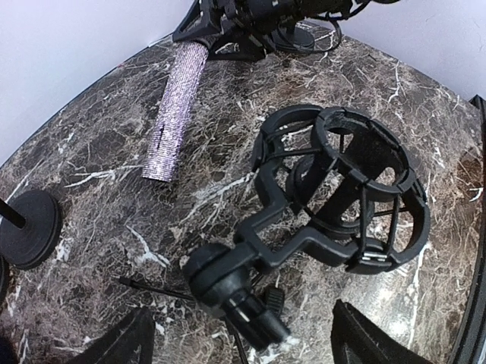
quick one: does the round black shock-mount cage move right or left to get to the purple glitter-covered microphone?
left
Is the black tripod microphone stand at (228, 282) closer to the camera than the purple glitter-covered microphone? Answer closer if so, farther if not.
closer
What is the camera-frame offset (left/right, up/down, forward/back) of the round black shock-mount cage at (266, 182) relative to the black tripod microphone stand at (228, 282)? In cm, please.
1.3 right, 2.7 up, 3.0 forward
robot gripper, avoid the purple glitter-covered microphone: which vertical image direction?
down
